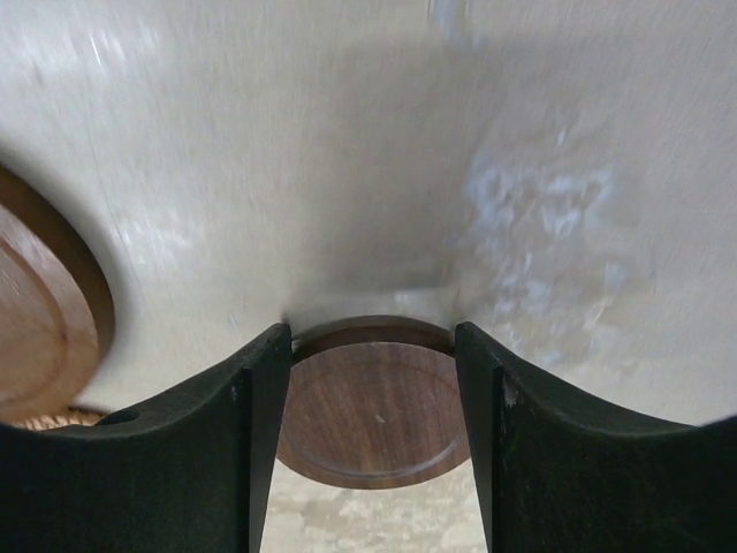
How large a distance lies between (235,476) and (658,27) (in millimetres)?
134

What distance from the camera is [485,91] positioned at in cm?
10.8

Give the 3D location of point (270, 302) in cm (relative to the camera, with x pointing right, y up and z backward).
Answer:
(-3.4, -0.6, -14.4)

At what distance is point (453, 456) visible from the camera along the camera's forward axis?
18.6 centimetres

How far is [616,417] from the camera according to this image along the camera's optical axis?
0.071 meters

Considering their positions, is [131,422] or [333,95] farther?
[333,95]

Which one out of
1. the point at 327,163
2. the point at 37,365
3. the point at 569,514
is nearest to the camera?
the point at 569,514

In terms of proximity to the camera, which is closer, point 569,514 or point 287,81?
point 569,514

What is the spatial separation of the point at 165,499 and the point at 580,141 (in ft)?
0.391

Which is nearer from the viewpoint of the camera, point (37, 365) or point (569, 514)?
point (569, 514)

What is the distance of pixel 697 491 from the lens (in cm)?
4.2

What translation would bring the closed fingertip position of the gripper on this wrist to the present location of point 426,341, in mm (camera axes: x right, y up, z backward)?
(18, -4, -2)

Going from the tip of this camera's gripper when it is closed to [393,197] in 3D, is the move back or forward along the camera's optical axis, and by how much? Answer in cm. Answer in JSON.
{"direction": "back", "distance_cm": 2.6}

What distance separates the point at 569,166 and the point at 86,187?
0.129 metres

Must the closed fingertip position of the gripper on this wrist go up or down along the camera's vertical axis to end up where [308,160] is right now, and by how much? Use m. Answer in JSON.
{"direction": "up", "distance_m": 0.047}

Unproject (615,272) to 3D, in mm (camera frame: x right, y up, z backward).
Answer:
(75, 3, -142)

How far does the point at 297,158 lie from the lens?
0.117 meters

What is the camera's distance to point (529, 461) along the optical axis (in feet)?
0.254

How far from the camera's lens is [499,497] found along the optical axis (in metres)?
0.096

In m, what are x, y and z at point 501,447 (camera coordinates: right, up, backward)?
(0.026, -0.035, -0.095)

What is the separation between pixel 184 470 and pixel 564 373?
0.466ft

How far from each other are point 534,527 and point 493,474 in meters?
0.023

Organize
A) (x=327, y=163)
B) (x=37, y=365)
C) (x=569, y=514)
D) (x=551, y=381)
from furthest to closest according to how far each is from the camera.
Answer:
(x=37, y=365) > (x=327, y=163) > (x=551, y=381) > (x=569, y=514)

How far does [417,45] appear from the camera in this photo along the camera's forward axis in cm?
10.2

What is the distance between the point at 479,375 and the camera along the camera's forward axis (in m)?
0.113

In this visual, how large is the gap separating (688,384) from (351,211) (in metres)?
0.150

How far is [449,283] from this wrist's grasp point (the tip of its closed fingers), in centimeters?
3.0
